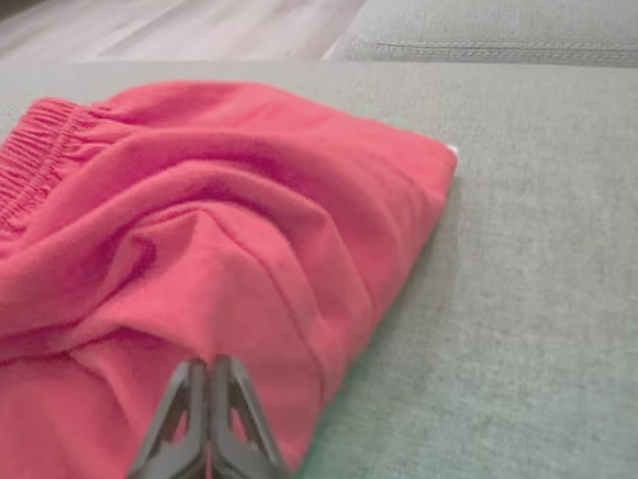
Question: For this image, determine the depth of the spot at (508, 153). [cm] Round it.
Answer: 24

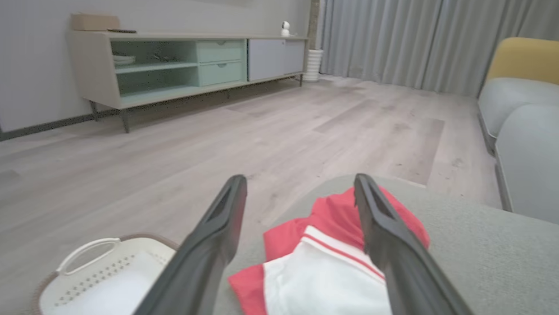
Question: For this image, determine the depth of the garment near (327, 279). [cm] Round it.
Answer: 21

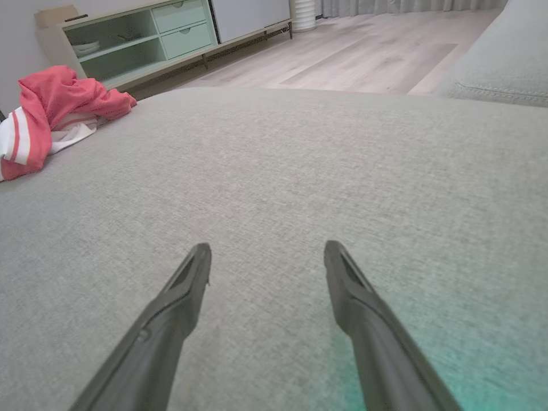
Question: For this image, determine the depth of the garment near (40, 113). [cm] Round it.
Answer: 31

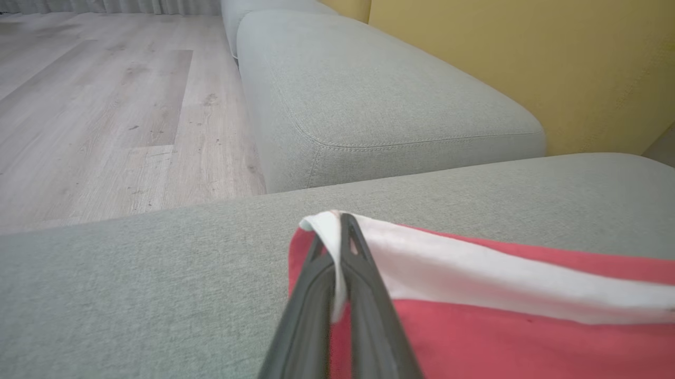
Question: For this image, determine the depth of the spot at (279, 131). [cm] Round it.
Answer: 43

